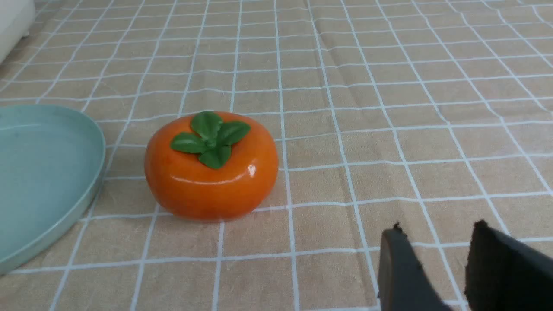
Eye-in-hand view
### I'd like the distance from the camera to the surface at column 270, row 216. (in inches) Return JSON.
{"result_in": 10.9}

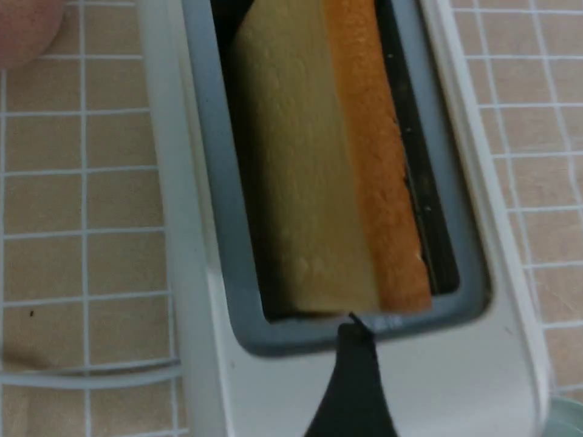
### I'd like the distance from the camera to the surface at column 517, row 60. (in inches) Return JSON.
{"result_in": 16.6}

